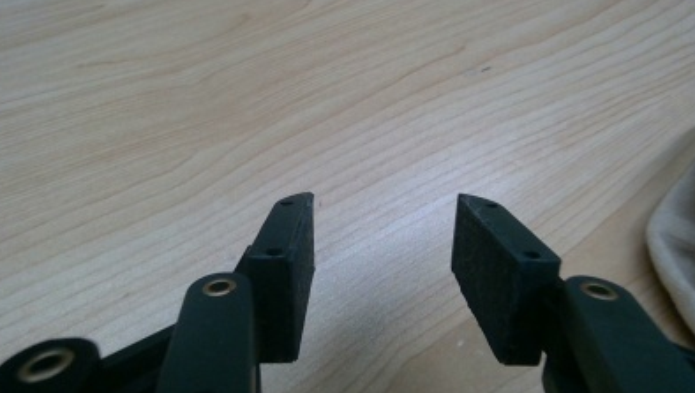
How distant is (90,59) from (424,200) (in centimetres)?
20.0

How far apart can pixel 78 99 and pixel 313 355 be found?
0.579ft

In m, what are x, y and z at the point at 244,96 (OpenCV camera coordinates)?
(-0.052, -0.051, 0.195)

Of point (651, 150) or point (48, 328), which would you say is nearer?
point (48, 328)

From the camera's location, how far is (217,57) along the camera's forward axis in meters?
0.214

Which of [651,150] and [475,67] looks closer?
[651,150]

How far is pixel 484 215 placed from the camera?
0.089m

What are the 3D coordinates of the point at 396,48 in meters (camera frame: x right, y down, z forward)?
(0.027, -0.083, 0.217)

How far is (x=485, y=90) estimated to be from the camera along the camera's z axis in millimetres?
197

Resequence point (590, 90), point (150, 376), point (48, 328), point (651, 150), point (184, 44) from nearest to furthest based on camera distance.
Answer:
point (150, 376) → point (48, 328) → point (651, 150) → point (590, 90) → point (184, 44)

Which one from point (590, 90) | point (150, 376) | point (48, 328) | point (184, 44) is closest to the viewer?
point (150, 376)

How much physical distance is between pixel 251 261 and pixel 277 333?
1.6 cm

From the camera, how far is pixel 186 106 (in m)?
0.192

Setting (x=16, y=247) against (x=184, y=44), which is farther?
(x=184, y=44)

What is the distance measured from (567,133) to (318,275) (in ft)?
0.440

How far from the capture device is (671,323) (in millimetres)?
130

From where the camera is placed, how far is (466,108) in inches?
7.45

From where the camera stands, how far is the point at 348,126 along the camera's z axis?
0.183m

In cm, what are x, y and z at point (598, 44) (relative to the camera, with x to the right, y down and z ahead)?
(14.3, -8.6, 21.8)

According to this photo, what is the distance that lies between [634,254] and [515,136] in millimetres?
68

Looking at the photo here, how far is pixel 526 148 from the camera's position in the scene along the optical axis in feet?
0.572

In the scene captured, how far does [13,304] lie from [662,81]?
308mm

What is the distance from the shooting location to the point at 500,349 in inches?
3.07
